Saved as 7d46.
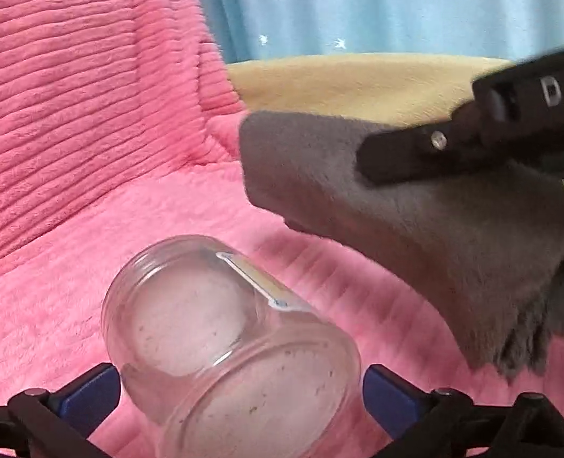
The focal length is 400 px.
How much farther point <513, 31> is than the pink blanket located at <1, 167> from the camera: 0.081 m.
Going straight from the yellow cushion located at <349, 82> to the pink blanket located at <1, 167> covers 0.416 m.
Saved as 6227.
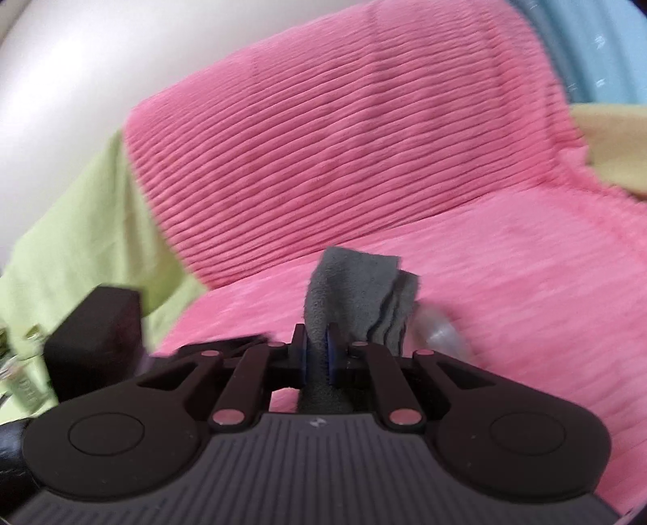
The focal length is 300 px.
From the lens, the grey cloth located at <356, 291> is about 0.167 m away.
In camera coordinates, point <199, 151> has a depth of 0.504 m.
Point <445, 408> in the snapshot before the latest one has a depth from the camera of 0.085 m.
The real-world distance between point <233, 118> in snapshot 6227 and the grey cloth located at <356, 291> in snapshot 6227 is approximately 0.454 m.
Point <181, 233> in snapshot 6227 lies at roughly 0.567 m from the camera.
